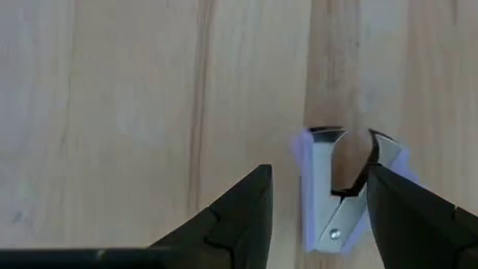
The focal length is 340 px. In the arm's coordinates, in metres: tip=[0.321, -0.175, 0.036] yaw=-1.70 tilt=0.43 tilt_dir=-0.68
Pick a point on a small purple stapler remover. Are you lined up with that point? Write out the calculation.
Small purple stapler remover: pixel (336, 217)
Where the gripper would land: (289, 162)
Gap right in the picture ≈ 0.015 m
Gap up in the picture ≈ -0.021 m
Picture right, in the arm's axes = (cos(yaw), sin(yaw)) = (cos(-1.70), sin(-1.70)) = (-0.129, -0.992)
Picture up, in the arm's axes = (-sin(yaw), cos(yaw)) = (0.992, -0.129)
Move = gap right · picture right + gap up · picture up = 0.015 · (-0.129, -0.992) + (-0.021) · (0.992, -0.129) = (-0.023, -0.012) m
New position = tip + move = (0.321, -0.175) + (-0.023, -0.012) = (0.298, -0.187) m
Distance to move = √((-0.023)² + (-0.012)²) = 0.026 m
Lined up (within 0.02 m)? 0.026 ≥ 0.02, so no
